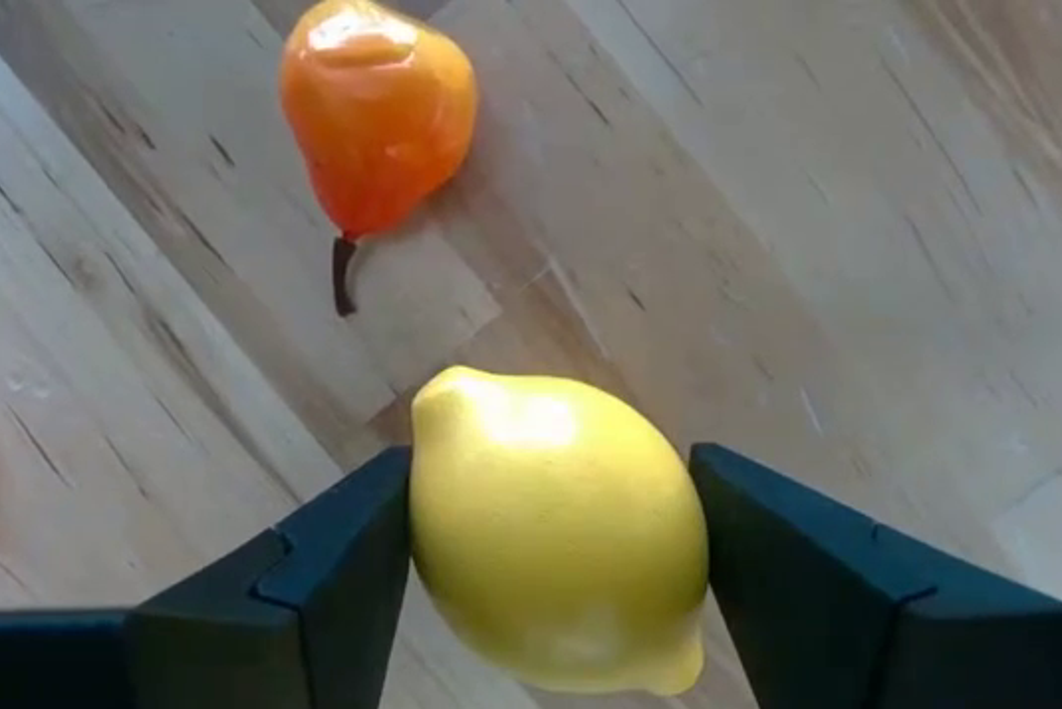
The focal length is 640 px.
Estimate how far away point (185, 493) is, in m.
0.13
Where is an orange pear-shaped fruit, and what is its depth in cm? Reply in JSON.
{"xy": [380, 98], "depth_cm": 9.5}
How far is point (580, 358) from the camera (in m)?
0.12
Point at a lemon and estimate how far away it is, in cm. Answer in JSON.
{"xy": [560, 547], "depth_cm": 8.6}
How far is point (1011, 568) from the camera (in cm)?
12.0
